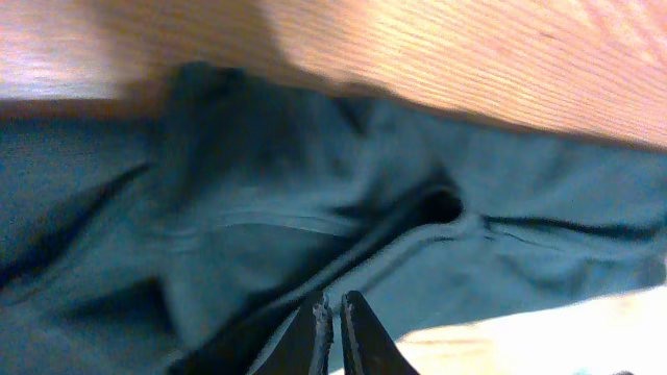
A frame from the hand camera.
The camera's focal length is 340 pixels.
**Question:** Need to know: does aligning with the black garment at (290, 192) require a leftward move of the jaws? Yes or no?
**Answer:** yes

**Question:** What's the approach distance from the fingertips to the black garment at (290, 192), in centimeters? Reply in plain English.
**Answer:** Counting only the direction the gripper points, the black garment at (290, 192) is ahead of the jaw tips by 6.8 cm.

